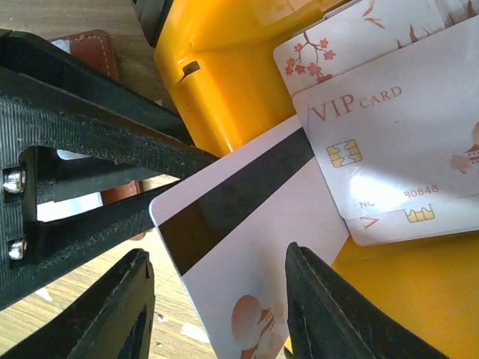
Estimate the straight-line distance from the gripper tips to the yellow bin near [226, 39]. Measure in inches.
2.5 in
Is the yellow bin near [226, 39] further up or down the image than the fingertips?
up
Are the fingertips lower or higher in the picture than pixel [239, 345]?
higher
